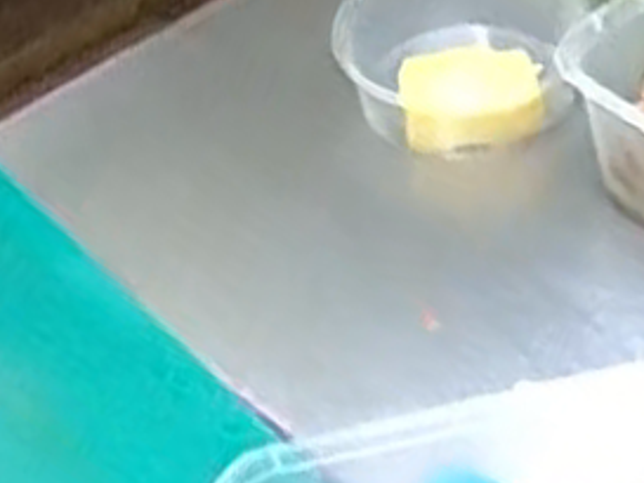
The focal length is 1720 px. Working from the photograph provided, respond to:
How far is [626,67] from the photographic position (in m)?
0.730

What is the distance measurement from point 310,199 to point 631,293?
167mm

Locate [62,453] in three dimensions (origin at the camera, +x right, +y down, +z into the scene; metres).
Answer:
(-0.093, 0.077, 0.632)

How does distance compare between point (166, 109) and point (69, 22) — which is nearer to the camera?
point (166, 109)

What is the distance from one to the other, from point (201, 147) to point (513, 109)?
0.505ft

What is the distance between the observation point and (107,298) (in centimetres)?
68.7

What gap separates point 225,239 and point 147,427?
149 millimetres

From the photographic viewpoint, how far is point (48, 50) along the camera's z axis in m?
2.314

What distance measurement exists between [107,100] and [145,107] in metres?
0.018

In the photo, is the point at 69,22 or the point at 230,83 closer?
the point at 230,83

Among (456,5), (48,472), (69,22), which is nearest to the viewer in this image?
(48,472)

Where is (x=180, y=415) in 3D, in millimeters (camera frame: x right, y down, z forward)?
(-52, 64, 639)

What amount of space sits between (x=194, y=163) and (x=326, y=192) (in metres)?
0.062

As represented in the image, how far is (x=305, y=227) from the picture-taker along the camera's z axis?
30.30 inches

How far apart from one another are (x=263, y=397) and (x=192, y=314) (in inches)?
2.25

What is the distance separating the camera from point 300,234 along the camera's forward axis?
76.6 cm

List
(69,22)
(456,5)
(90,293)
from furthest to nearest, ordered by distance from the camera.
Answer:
(69,22)
(456,5)
(90,293)

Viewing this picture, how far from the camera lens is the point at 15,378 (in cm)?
65.8

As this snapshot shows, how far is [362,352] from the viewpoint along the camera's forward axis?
704mm

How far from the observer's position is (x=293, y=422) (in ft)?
2.213

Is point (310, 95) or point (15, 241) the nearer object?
point (15, 241)

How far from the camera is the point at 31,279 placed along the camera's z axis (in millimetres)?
700

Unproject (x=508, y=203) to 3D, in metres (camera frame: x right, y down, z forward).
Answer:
(0.082, -0.017, 0.752)
